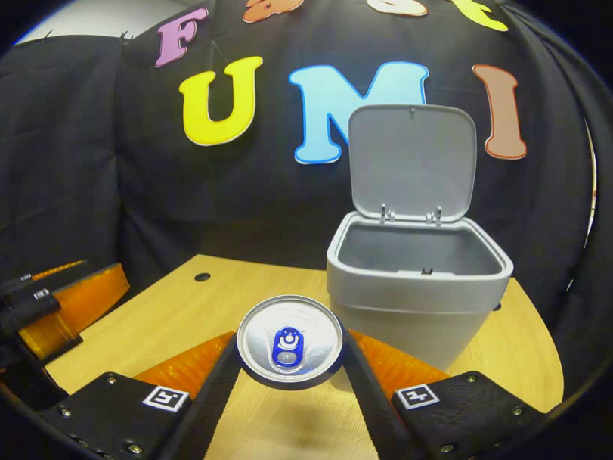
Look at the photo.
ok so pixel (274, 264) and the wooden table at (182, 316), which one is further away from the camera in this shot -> pixel (274, 264)
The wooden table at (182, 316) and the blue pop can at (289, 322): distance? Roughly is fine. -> about 48 cm
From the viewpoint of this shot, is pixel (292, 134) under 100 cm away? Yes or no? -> yes
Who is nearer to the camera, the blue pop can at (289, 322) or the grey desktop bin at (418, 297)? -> the blue pop can
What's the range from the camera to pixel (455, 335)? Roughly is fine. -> about 22 cm
